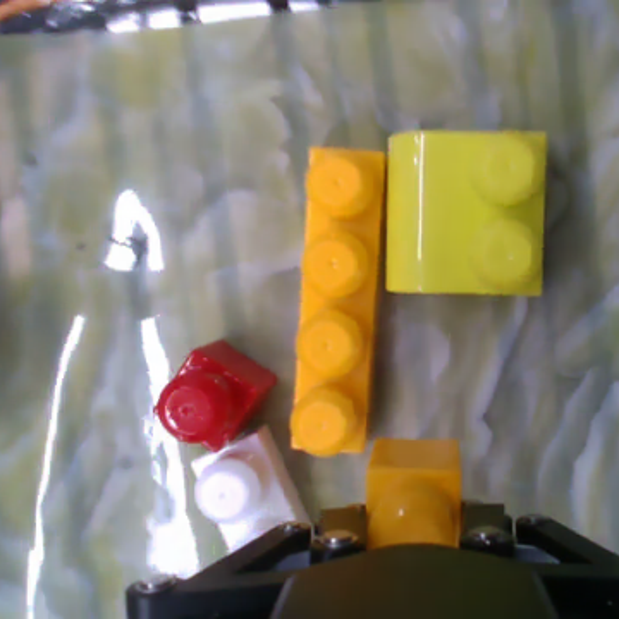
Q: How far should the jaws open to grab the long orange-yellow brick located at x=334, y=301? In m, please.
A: Approximately 0.031 metres.
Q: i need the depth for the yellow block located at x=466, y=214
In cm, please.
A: Close to 29.7 centimetres.
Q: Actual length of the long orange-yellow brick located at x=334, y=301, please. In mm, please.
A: About 119 millimetres.
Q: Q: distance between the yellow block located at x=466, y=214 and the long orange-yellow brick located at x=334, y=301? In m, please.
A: Somewhere around 0.064 metres.
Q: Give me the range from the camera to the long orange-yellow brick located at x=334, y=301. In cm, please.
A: I'd estimate 31.2 centimetres.
